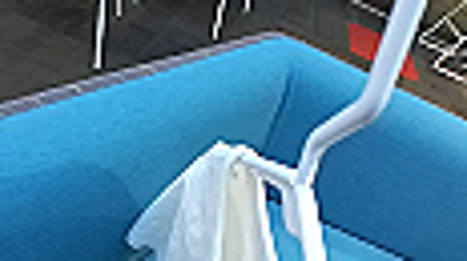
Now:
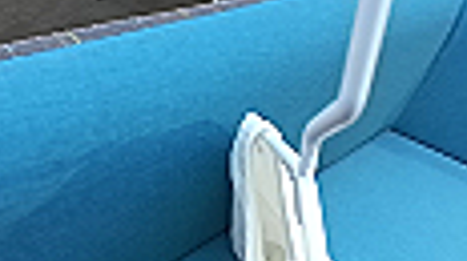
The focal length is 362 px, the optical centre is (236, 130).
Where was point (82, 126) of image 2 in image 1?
out of view
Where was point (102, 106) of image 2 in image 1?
out of view
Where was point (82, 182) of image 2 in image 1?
out of view
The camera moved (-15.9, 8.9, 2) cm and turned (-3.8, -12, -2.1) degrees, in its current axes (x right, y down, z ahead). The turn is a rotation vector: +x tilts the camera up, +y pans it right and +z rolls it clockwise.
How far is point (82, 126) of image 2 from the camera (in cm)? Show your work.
Same point in image 1: out of view, so can't triangulate
Depth ≈ 29.2 cm
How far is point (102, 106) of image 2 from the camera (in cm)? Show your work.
Same point in image 1: out of view, so can't triangulate
Depth ≈ 29.9 cm
